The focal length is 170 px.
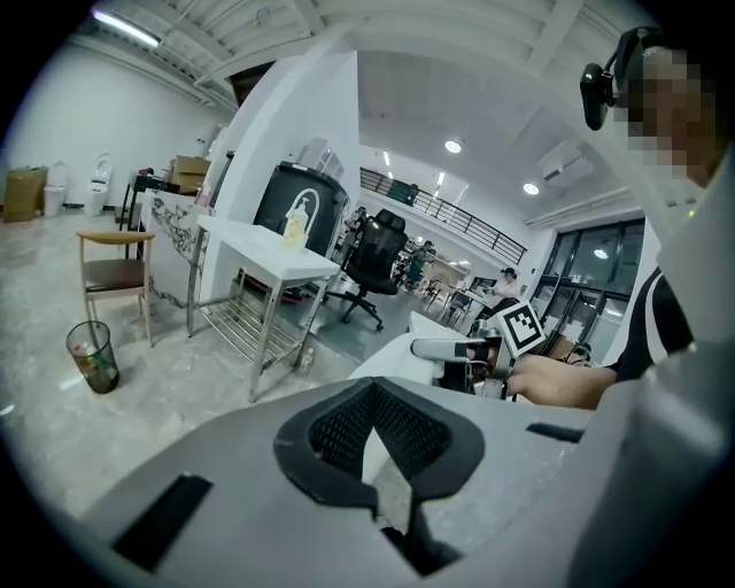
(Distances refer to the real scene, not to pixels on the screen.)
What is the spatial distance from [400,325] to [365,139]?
22.817ft

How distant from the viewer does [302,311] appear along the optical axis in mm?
1344

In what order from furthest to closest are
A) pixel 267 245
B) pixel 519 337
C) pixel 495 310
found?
pixel 495 310, pixel 267 245, pixel 519 337

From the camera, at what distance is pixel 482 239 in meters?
5.60

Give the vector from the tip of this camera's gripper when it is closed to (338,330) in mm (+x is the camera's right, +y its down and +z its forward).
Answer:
(-259, 256, 1239)

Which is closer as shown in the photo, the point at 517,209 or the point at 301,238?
the point at 301,238

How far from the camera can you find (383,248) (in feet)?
6.12

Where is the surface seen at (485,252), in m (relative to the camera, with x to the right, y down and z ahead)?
(4.191, -1.431, 5.564)

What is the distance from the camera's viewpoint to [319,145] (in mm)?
2100

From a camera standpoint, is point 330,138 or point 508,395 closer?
point 508,395

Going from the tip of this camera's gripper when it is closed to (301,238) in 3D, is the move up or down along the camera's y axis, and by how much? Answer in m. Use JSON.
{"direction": "up", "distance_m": 0.363}

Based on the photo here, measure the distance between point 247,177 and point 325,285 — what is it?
3.052 ft

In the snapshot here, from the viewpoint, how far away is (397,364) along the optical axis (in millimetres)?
227

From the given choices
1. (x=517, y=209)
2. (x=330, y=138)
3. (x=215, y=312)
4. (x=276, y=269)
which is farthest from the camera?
(x=517, y=209)

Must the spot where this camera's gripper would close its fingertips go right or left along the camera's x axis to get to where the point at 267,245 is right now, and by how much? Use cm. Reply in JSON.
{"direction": "left", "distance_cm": 51.0}

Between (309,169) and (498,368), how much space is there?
4.702 ft

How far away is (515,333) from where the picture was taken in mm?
192

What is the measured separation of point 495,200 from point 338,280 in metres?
6.71

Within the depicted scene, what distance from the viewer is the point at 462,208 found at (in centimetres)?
565.0

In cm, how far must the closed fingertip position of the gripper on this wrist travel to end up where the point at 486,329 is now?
21.4

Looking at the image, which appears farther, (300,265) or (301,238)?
(301,238)

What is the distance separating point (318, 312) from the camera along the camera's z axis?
144.3 centimetres

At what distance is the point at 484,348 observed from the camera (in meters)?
0.21

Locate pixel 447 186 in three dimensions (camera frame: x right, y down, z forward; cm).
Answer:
(297.3, -403.1, 575.9)

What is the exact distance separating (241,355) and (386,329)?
52.09 inches

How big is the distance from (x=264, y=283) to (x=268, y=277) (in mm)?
58

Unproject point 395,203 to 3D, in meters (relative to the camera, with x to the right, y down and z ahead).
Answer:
(0.973, -3.306, 6.104)
